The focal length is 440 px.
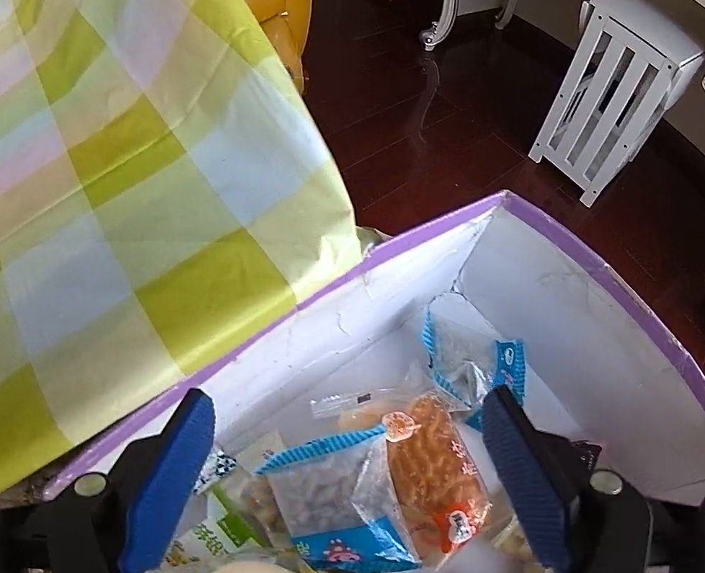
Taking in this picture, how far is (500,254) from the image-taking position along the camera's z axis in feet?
0.914

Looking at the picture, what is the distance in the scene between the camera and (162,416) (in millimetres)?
175

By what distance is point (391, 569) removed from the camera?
0.660 ft

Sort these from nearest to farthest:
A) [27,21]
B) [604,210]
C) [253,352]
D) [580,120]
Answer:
1. [253,352]
2. [27,21]
3. [580,120]
4. [604,210]

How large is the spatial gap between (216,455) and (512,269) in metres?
0.221

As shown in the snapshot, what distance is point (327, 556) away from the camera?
0.201 meters

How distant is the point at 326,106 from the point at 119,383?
3.655ft

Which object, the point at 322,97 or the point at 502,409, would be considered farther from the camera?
the point at 322,97

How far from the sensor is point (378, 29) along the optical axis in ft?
4.538

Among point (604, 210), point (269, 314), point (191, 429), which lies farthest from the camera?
point (604, 210)

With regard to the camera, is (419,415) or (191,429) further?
(419,415)

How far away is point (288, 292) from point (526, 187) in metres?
1.016

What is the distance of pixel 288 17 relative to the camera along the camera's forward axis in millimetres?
885

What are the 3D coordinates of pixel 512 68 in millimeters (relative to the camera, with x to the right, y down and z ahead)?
(558, -757, 1347)

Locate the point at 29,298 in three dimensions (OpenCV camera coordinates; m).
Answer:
(-0.144, 0.006, 0.160)

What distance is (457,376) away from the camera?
265 mm

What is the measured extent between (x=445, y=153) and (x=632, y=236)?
0.551 m

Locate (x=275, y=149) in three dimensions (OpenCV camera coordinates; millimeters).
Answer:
(-35, -62, 192)

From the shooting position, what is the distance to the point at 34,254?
0.560ft

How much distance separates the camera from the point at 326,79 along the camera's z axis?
119.7 centimetres

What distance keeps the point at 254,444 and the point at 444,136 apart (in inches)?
40.56

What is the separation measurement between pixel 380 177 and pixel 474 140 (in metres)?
0.314

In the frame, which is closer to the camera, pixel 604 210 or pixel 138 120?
pixel 138 120
